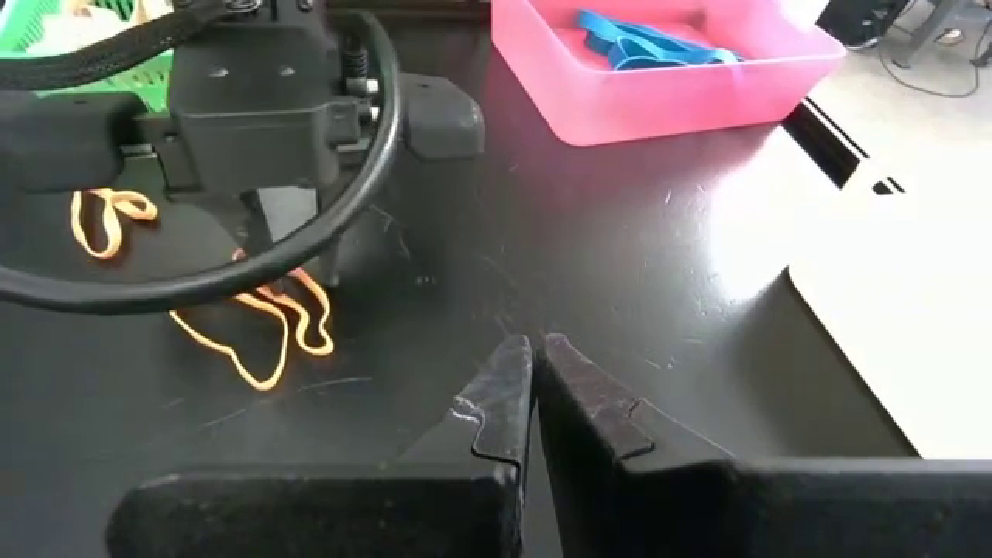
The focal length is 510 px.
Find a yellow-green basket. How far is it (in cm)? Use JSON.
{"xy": [143, 79], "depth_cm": 30.4}
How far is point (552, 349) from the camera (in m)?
0.10
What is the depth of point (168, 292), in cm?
12.5
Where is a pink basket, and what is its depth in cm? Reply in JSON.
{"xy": [605, 106], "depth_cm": 35.2}
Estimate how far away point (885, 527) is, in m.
0.04
